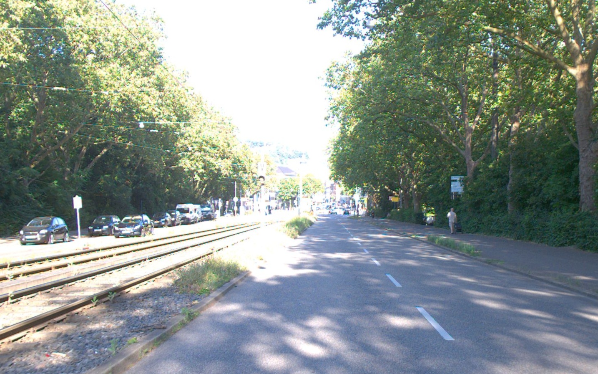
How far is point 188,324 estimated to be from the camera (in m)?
9.15

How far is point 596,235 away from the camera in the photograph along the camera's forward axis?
2322cm

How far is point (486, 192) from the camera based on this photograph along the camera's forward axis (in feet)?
130

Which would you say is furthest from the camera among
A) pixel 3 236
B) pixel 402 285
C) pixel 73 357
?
pixel 3 236

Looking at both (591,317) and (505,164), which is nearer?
(591,317)

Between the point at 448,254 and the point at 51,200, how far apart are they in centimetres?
4160

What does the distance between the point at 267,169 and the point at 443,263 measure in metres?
8.43

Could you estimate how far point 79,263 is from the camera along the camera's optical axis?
62.8 ft

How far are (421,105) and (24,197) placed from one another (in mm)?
30008

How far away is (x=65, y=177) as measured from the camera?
2551 inches

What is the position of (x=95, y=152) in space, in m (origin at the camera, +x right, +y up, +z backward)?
(-21.17, 3.41, -71.60)

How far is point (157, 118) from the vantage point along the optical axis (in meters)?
60.6

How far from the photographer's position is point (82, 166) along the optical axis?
6903cm

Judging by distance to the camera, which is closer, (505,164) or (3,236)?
(505,164)

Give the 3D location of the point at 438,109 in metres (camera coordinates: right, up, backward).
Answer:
(11.08, 5.79, -52.94)

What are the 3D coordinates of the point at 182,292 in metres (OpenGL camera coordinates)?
(-2.15, -1.86, -12.50)

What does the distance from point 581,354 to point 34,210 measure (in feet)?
164

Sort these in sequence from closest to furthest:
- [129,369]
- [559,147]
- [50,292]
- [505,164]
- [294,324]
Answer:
[129,369] → [294,324] → [50,292] → [559,147] → [505,164]

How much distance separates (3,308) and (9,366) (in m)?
4.75

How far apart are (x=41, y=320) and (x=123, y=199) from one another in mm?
61860

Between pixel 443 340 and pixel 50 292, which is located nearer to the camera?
pixel 443 340

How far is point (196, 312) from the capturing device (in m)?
9.80

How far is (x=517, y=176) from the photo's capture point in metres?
31.7
